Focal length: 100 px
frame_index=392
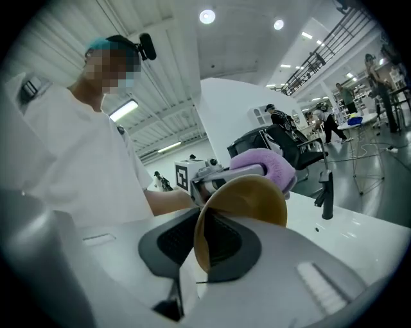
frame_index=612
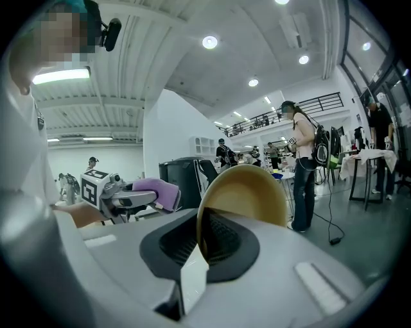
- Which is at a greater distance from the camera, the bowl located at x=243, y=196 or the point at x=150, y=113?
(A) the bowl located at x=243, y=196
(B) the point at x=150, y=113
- (B) the point at x=150, y=113
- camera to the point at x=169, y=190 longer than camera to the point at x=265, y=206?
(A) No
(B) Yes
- (B) Yes
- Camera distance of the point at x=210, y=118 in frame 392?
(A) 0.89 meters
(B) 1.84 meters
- (B) 1.84 meters
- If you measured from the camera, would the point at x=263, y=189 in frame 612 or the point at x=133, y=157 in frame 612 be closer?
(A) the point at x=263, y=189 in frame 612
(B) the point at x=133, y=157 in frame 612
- (A) the point at x=263, y=189 in frame 612
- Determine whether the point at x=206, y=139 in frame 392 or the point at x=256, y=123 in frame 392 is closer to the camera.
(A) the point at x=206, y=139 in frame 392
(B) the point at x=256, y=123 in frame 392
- (B) the point at x=256, y=123 in frame 392
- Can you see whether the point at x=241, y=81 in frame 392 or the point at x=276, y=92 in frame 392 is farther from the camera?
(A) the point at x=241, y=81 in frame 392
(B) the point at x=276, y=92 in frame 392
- (A) the point at x=241, y=81 in frame 392
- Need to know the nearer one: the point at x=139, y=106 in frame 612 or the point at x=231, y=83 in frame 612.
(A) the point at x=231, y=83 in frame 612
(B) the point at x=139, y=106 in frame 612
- (B) the point at x=139, y=106 in frame 612
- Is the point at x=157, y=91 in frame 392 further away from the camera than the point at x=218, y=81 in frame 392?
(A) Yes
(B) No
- (B) No
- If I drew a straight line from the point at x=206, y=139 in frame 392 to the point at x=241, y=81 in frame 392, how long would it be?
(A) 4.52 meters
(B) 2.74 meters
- (A) 4.52 meters
